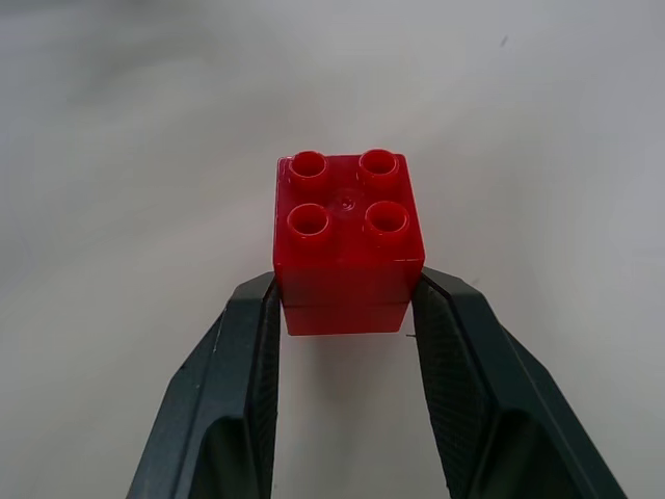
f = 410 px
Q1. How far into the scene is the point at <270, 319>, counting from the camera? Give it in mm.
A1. Approximately 76 millimeters.

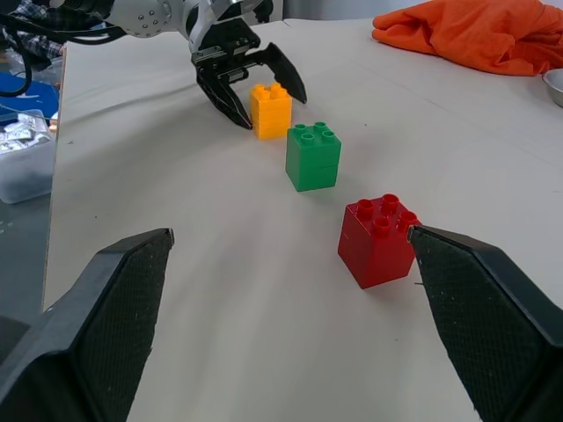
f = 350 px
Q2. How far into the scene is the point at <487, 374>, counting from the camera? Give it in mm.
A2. Approximately 67 millimeters.

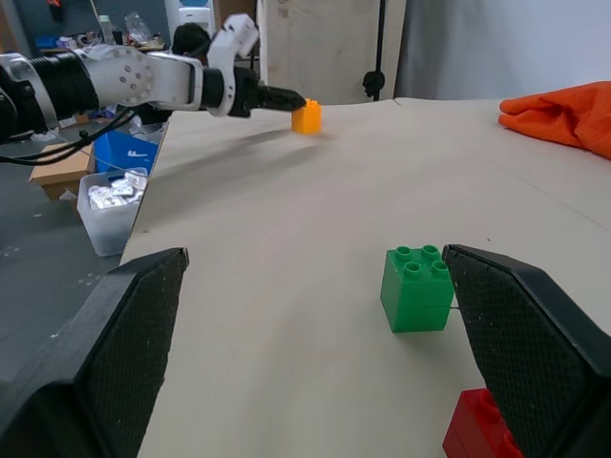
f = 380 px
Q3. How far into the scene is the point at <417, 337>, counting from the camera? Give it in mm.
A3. Approximately 215 millimeters.

